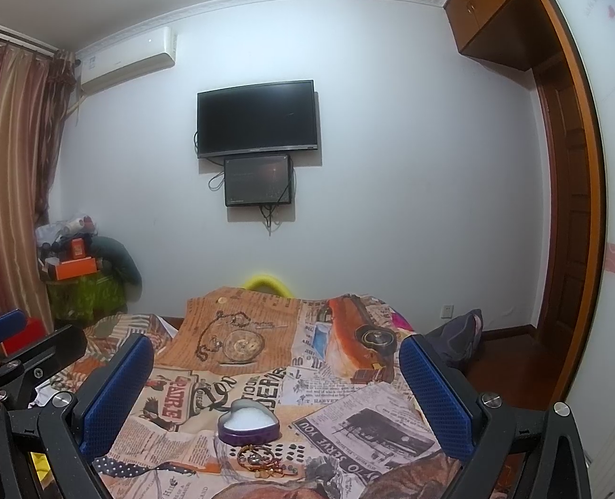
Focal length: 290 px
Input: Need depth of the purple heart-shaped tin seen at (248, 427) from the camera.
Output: I'd say 0.41 metres.
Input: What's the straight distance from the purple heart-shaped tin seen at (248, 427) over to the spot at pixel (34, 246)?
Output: Straight line: 2.00 metres.
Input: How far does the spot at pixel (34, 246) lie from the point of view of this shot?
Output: Estimated at 1.33 metres.
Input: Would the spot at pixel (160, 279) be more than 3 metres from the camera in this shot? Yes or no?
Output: no
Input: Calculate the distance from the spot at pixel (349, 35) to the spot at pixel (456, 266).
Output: It's about 1.66 metres.
